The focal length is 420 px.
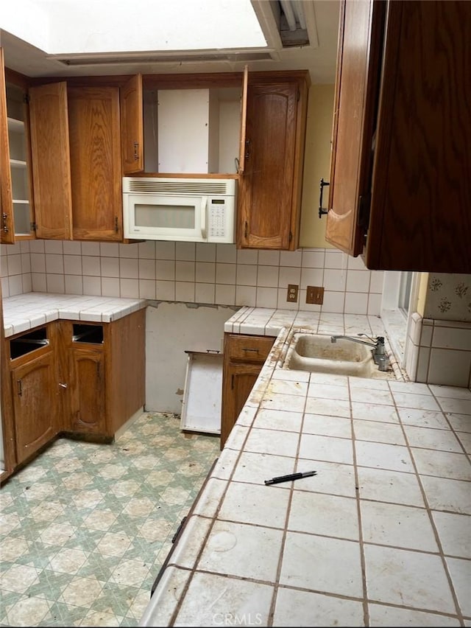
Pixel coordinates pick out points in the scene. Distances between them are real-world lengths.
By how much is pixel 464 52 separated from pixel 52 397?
8.34 feet

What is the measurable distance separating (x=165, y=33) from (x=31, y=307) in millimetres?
1651

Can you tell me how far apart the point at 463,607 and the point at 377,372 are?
1064mm

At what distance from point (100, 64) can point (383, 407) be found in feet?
7.08

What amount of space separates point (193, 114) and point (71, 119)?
74 centimetres

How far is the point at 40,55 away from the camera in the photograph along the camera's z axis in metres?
2.12

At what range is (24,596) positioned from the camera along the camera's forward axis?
1383 mm

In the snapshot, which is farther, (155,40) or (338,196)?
(155,40)

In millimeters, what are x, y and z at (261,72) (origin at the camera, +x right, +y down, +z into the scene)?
(139, -1278, 2250)

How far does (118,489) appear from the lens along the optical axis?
2.15m

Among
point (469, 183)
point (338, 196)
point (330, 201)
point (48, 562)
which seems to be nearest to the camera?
point (469, 183)

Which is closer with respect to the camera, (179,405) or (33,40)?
(33,40)

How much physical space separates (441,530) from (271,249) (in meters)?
1.82

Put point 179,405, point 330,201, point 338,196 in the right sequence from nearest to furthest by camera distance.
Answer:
1. point 338,196
2. point 330,201
3. point 179,405

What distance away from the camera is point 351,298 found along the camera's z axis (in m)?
2.62

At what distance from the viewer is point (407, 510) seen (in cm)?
80

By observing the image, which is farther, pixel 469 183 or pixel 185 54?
pixel 185 54

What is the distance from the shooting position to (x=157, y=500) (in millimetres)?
2088

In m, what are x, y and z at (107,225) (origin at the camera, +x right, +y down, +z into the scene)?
(-0.77, -0.53, 2.56)

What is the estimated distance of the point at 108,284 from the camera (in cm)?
293

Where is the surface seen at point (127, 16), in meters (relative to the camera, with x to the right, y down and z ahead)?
(-0.51, -1.41, 2.02)

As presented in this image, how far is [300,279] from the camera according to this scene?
266 cm

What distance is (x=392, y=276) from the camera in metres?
2.49
